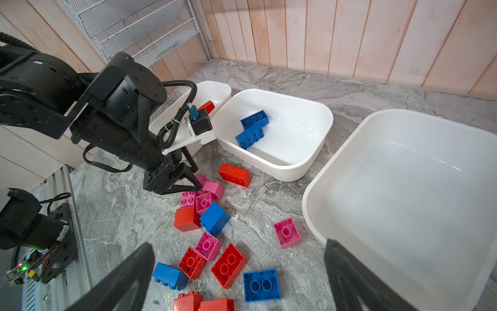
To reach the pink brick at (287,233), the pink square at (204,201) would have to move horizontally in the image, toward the right.
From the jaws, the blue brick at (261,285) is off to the right as seen in the photo.
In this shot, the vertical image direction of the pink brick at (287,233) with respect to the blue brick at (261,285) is up.
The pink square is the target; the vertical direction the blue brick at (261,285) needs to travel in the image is up.
